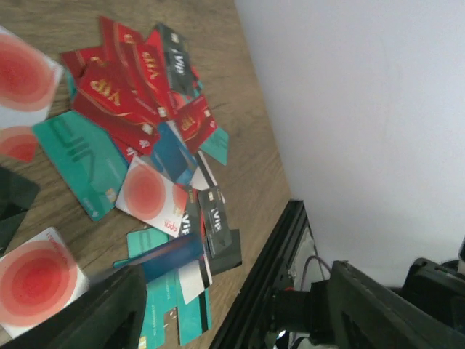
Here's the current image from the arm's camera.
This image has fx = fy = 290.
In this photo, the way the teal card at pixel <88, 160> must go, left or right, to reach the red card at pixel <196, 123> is right.
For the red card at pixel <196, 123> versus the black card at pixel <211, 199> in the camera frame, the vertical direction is up.
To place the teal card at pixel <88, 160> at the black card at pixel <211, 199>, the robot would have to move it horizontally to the right in the image.
